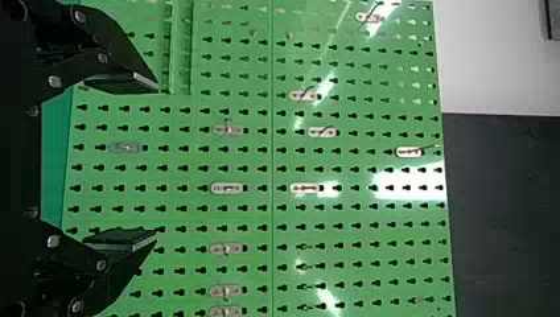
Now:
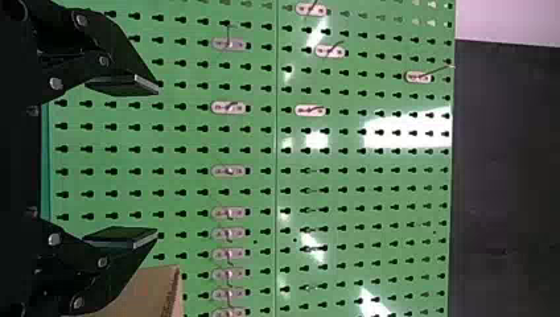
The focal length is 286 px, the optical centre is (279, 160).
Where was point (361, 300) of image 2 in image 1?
out of view
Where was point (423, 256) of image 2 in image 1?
out of view
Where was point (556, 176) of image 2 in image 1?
out of view
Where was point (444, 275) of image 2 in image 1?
out of view
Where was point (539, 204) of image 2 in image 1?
out of view
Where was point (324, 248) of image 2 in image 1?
out of view
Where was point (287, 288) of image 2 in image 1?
out of view
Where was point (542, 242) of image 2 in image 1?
out of view
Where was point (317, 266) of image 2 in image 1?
out of view
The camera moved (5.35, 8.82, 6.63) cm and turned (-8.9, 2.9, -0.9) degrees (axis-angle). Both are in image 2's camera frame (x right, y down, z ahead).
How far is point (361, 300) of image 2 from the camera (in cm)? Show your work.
Match in image 1: out of view, so can't triangulate
Depth ~ 84.7 cm
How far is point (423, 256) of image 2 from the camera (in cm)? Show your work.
Match in image 1: out of view, so can't triangulate
Depth ~ 86.8 cm
